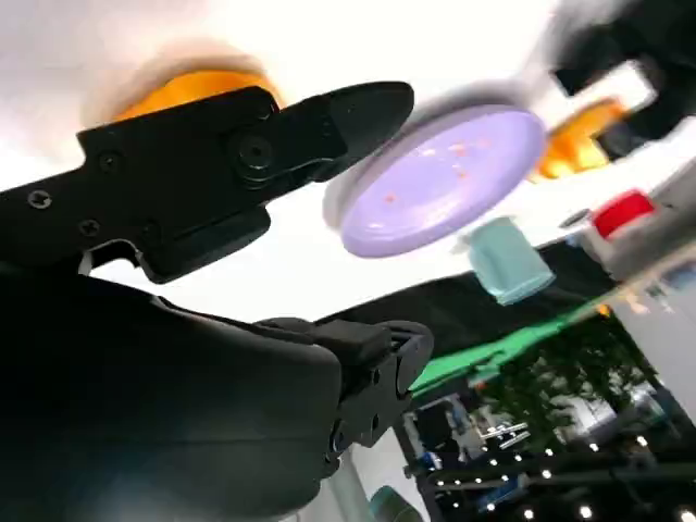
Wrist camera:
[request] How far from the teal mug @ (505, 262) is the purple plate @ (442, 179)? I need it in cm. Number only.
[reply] 21
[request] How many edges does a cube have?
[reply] Twelve edges
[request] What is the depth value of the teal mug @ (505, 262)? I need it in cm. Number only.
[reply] 55
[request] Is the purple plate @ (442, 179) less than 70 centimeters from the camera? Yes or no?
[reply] Yes.
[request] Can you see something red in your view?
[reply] Yes, there is a red object towards the right side.
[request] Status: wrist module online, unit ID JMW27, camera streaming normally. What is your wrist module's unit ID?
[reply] JMW27
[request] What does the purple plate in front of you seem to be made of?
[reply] Plastic
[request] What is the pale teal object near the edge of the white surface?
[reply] A mug
